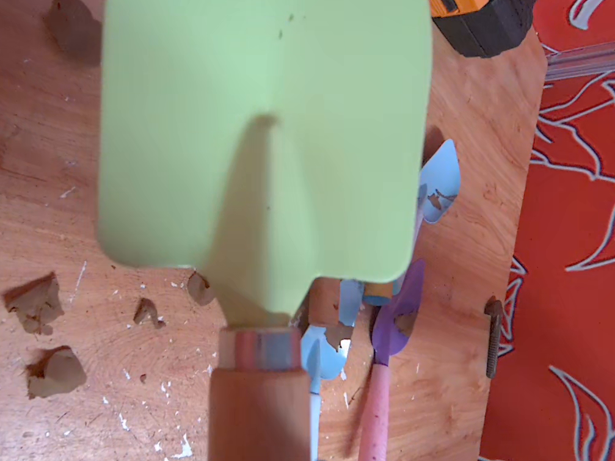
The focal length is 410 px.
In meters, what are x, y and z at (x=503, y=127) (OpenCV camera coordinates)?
(0.285, -0.140, 0.664)

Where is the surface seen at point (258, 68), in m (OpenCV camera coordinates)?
(-0.011, -0.031, 0.087)

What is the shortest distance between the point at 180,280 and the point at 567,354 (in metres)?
0.747

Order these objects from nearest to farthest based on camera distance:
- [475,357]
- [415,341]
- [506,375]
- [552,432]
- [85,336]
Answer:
[85,336]
[415,341]
[475,357]
[552,432]
[506,375]

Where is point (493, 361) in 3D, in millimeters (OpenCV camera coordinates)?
(297, 202, 709)

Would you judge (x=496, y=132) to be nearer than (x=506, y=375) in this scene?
Yes

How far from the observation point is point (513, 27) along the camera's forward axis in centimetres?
46.0

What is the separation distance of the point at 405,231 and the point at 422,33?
0.139ft

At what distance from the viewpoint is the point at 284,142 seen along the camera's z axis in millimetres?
89

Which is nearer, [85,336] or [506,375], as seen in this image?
[85,336]

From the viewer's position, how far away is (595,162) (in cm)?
80.2

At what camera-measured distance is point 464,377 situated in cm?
63.6

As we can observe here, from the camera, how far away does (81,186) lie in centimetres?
19.7

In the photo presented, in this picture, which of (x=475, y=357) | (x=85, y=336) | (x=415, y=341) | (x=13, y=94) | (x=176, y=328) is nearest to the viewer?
(x=13, y=94)

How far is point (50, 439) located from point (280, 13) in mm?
217

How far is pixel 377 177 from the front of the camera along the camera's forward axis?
100 mm

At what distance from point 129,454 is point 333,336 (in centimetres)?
19.0

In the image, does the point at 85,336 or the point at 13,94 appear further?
the point at 85,336

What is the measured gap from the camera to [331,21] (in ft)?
0.302

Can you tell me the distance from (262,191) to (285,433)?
0.045 meters

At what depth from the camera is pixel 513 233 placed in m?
0.753

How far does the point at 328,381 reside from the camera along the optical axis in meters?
0.375

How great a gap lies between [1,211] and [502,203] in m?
0.687
